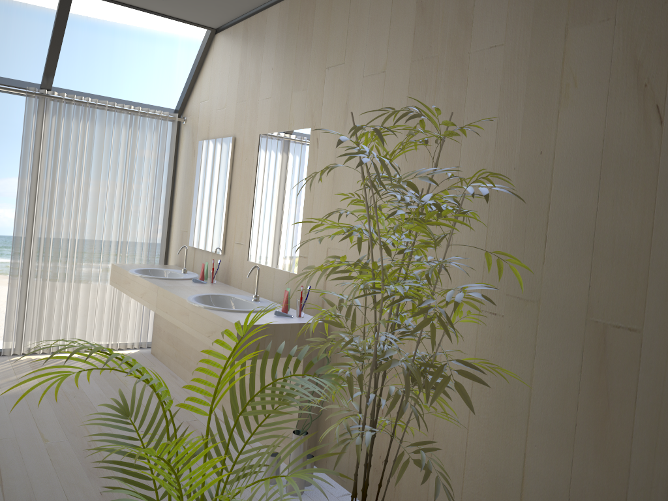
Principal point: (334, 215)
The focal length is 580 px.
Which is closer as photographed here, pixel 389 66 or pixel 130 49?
pixel 389 66

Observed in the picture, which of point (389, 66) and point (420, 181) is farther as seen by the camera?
point (389, 66)

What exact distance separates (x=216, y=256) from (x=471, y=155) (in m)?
2.53

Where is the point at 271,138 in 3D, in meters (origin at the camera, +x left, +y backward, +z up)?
(0.41, -3.80, 0.51)

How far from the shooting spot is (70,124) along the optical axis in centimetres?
459

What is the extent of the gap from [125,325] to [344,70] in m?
3.10

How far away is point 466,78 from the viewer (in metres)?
2.41

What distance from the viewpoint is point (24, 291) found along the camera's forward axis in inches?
177

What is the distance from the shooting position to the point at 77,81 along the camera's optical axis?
45.6 ft

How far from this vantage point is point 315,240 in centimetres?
326

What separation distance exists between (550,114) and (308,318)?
1.70 metres

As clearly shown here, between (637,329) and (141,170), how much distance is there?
4139mm

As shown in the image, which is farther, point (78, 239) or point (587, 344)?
point (78, 239)

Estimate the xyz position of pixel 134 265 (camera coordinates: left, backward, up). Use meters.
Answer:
(1.65, -4.79, -0.41)

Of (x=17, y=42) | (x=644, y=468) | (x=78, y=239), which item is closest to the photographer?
(x=644, y=468)

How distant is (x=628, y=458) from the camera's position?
5.75 ft

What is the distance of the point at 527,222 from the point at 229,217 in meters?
2.56

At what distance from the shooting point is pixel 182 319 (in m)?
3.38

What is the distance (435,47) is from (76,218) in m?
3.36

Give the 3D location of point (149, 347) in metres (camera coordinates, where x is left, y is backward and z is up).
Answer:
(1.65, -5.17, -1.18)

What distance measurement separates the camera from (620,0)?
6.19 feet

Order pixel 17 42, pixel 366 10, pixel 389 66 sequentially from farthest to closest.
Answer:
pixel 17 42 → pixel 366 10 → pixel 389 66

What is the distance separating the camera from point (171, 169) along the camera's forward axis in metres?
5.08
